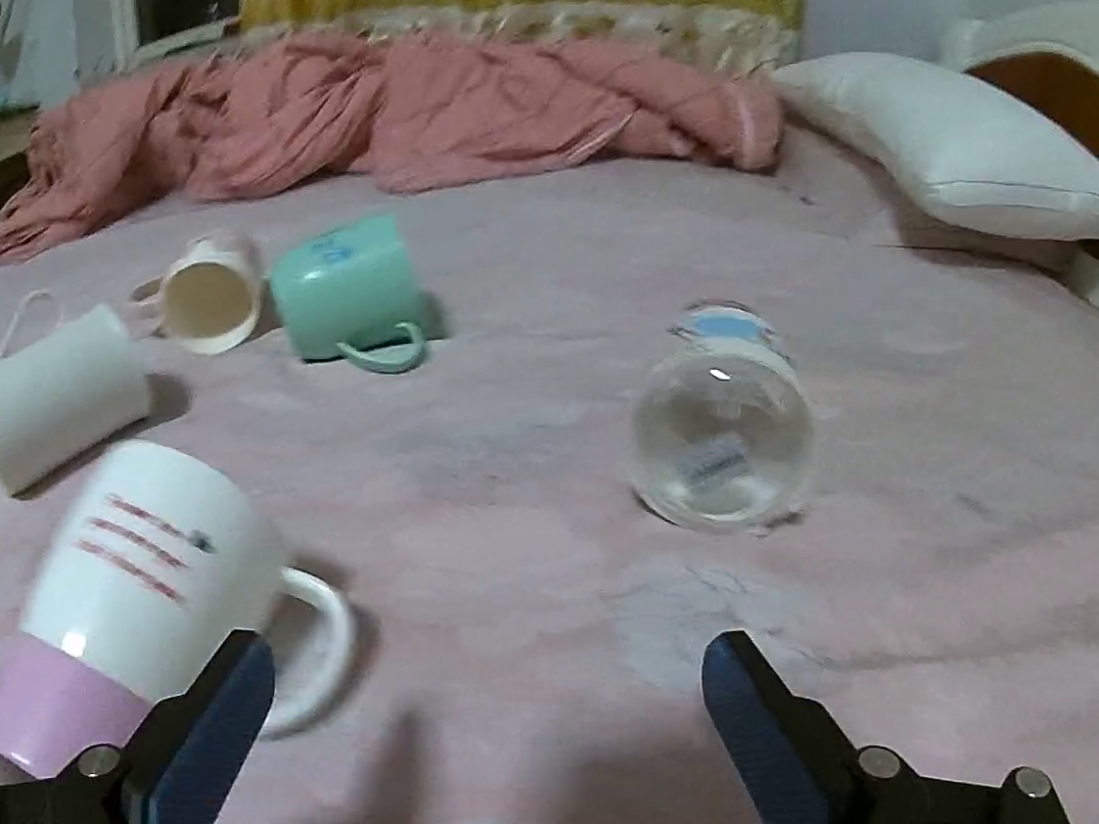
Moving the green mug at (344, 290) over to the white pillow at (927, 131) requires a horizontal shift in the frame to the right.
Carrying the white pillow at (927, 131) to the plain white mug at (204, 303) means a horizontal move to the left in the frame.
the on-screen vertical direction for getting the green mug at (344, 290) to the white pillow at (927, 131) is up
